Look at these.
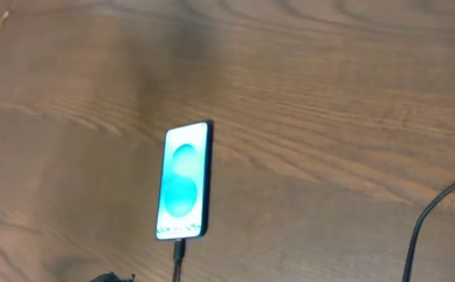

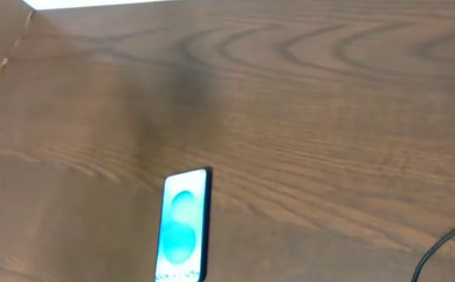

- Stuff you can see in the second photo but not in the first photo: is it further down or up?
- Up.
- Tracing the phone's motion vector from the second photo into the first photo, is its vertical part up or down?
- Up.
